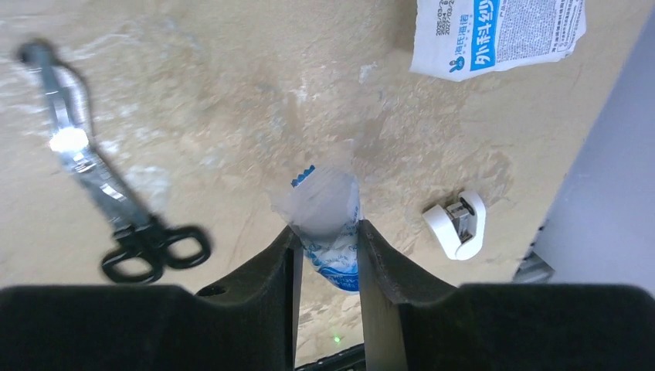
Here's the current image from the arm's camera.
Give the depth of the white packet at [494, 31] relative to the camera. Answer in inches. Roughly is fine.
7 inches
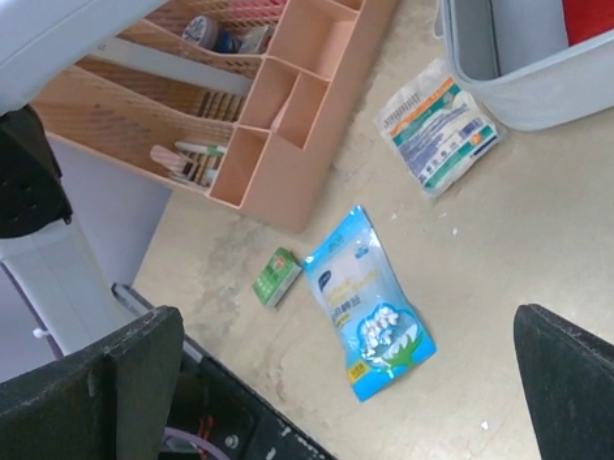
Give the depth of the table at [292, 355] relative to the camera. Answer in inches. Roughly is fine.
23 inches
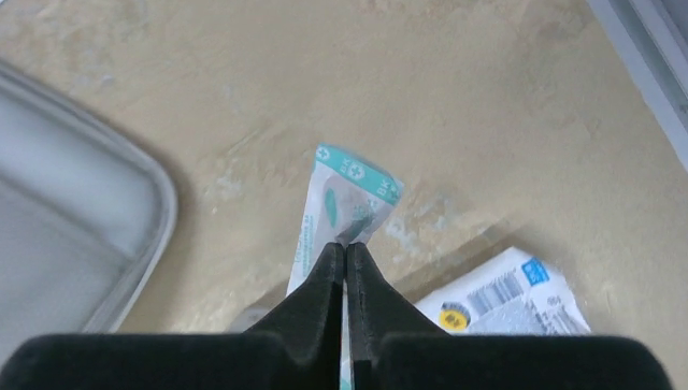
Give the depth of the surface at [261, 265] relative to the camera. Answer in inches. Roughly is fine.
12 inches
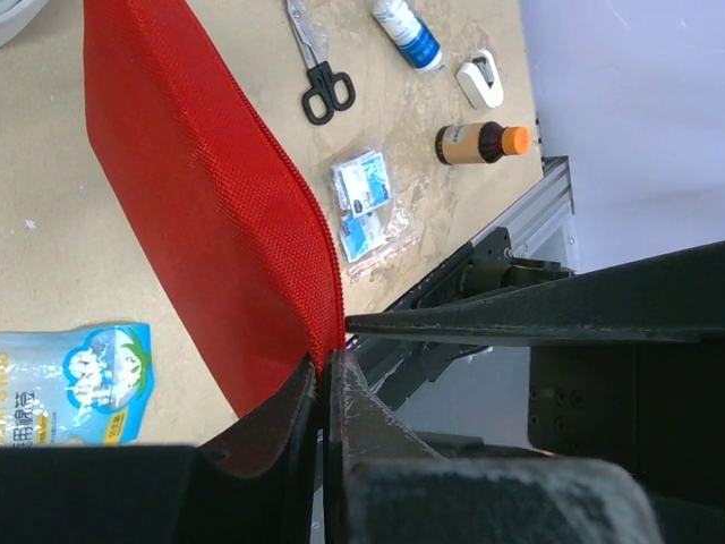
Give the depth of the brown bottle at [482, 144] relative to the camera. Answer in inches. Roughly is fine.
20 inches
